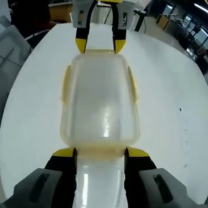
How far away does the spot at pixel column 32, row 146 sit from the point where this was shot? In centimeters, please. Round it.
17 centimeters
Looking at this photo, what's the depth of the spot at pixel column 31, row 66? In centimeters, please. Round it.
25 centimeters
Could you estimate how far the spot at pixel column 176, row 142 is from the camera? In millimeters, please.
231 millimeters
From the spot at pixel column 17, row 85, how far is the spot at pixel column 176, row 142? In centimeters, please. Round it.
54 centimeters
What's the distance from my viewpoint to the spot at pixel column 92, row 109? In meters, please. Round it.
0.19 meters
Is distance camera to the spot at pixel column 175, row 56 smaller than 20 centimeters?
no
